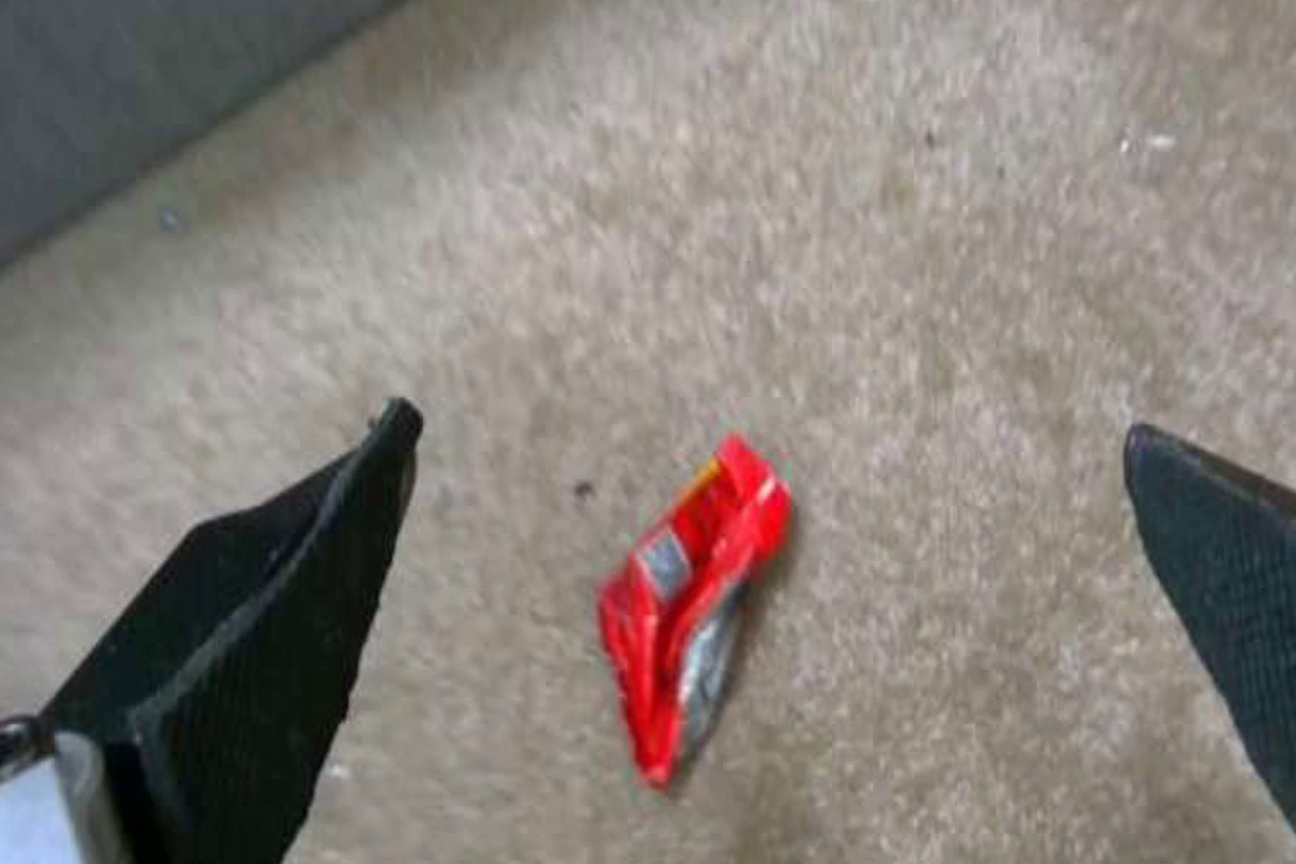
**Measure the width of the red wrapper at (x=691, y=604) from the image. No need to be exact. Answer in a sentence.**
I'd put it at 0.04 m.

